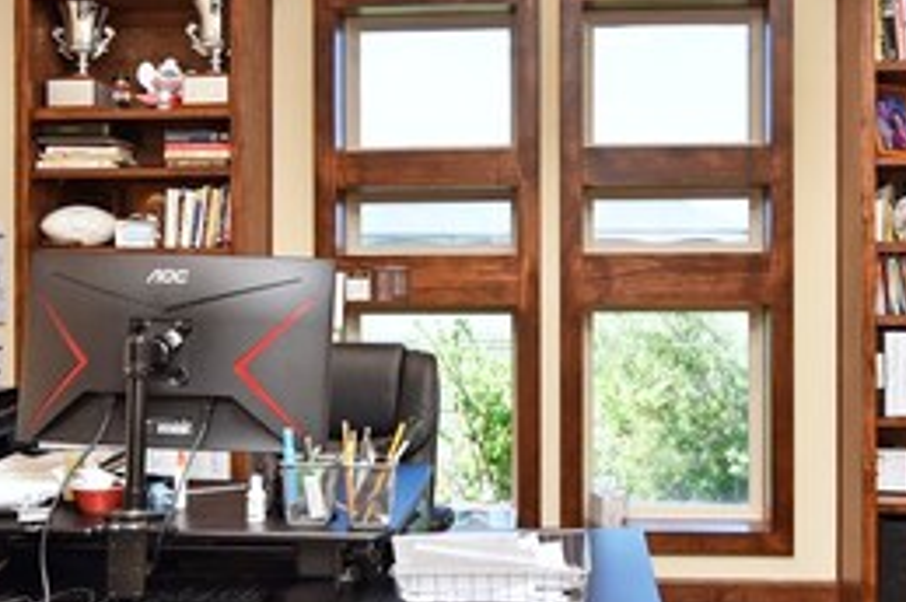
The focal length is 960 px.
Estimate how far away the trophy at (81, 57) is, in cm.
342.4
